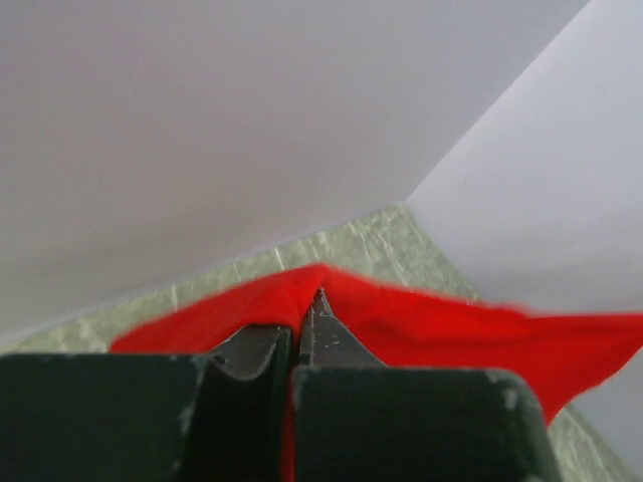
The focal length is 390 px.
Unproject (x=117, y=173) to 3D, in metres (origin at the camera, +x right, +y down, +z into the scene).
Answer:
(-0.135, -0.047, 0.259)

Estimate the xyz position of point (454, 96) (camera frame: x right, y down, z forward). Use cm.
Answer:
(17.6, -19.2, 51.2)

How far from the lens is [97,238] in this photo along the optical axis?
301 millimetres

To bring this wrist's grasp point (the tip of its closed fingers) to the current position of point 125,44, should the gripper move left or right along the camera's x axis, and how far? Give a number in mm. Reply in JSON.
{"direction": "left", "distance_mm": 90}

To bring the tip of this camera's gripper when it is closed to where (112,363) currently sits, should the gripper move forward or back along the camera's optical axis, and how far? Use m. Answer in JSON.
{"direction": "back", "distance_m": 0.116}

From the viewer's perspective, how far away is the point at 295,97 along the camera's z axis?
31.1 centimetres

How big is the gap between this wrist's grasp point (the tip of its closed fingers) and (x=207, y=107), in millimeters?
170

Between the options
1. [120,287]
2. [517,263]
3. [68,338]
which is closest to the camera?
[68,338]

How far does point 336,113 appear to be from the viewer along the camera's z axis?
36.8 cm

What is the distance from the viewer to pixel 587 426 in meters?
0.627

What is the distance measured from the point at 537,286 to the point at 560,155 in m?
0.218

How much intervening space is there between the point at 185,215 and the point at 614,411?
71.2cm

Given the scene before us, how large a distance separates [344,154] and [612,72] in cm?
39.9

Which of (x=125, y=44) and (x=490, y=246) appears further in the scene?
(x=490, y=246)

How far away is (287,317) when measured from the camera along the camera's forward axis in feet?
0.342

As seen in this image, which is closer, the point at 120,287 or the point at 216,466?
the point at 216,466

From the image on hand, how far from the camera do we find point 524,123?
0.612 meters

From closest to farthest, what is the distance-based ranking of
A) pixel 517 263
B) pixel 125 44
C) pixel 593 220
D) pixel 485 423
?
pixel 485 423
pixel 125 44
pixel 593 220
pixel 517 263

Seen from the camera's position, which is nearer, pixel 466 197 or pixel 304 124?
pixel 304 124

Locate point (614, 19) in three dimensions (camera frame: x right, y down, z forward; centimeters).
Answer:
(38.8, -29.6, 51.4)

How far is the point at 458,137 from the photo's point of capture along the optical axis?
66.8 cm

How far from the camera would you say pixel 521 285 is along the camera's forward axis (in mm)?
675

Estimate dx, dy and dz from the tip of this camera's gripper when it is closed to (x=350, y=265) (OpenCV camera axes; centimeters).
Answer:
(5.0, 1.5, 43.3)

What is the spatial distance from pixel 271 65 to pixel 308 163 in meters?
0.157

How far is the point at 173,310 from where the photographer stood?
0.404 metres

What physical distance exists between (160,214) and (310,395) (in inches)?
12.84

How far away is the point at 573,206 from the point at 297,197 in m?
0.433
